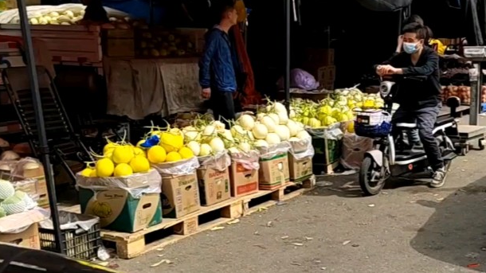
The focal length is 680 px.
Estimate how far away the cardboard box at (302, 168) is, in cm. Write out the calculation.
Opposite edges: (293, 154), (293, 182)
Real span ~ 28.8 cm
Span in the image = 182 - 154 = 28 px
Distance = focal length * real span / span in the image = 680 * 28.8 / 28 = 699.4 cm
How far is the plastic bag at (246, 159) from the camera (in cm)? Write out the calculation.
Opposite edges: (230, 158), (259, 158)
Real span ~ 27.0 cm
Span in the image = 259 - 230 = 29 px
Distance = focal length * real span / span in the image = 680 * 27.0 / 29 = 633.1 cm
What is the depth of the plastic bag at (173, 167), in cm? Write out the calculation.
Opposite edges: (153, 168), (198, 159)
Real span ~ 37.9 cm
Span in the image = sqrt((198 - 153)**2 + (168 - 159)**2) = 46 px
Distance = focal length * real span / span in the image = 680 * 37.9 / 46 = 560.3 cm
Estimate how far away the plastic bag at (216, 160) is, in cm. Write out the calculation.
Opposite edges: (199, 168), (230, 159)
Real span ~ 29.6 cm
Span in the image = sqrt((230 - 199)**2 + (168 - 159)**2) = 32 px
Distance = focal length * real span / span in the image = 680 * 29.6 / 32 = 629.0 cm
